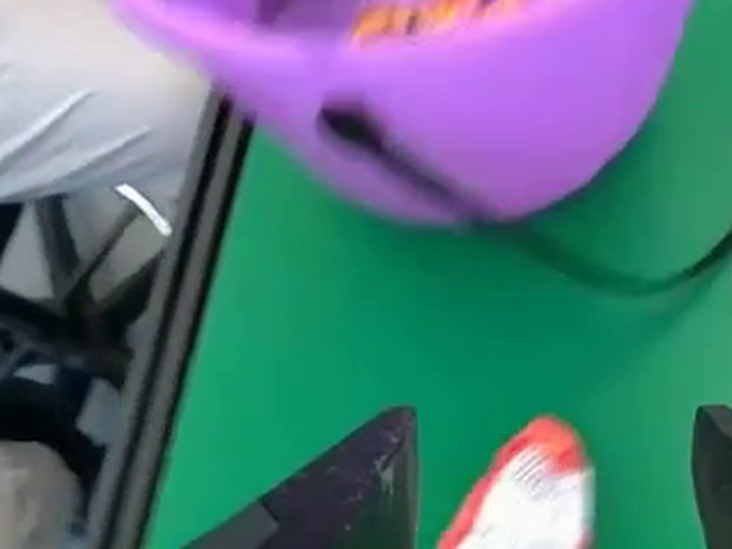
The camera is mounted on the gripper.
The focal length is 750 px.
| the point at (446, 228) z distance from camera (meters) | 0.282 |
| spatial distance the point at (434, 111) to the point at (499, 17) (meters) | 0.031 |
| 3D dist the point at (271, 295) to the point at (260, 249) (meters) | 0.020 |
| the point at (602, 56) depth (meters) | 0.173 |
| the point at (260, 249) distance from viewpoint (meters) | 0.302 |
